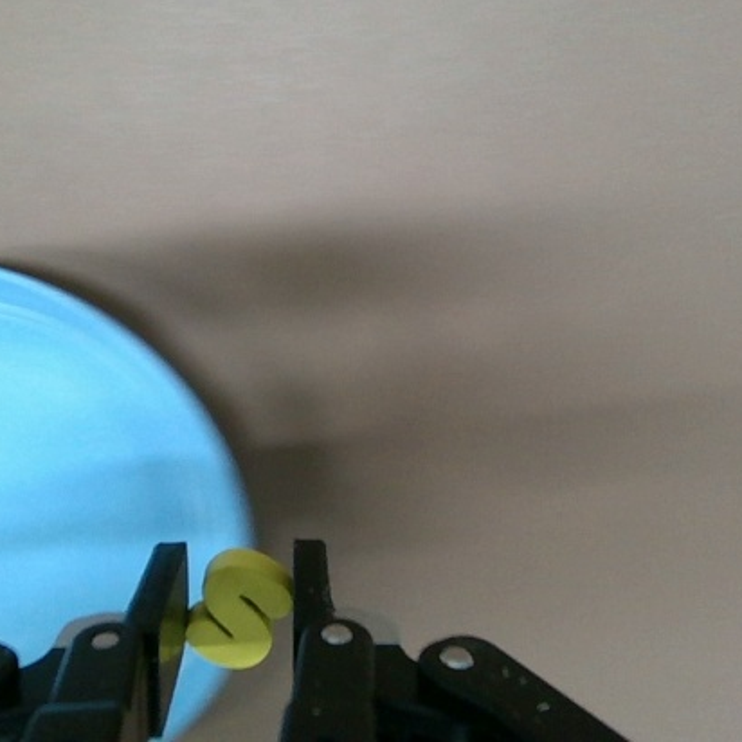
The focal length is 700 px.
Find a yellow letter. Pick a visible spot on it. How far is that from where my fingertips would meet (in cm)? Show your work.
Where the fingertips would meet: at (237, 581), depth: about 16.4 cm
Yellow letter: at (245, 580), depth: about 14.5 cm
Ahead = object depth - fingertip depth = 14.5 - 16.4 = -1.9 cm
Right of the fingertips: about 0.3 cm
Down from the fingertips: about -0.8 cm
Straight-line distance = sqrt(ahead^2 + right^2 + down^2) = sqrt((-1.9)^2 + 0.3^2 + (-0.8)^2) = 2.1 cm
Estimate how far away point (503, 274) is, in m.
0.23
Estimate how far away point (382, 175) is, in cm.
22.0
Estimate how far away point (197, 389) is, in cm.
23.7
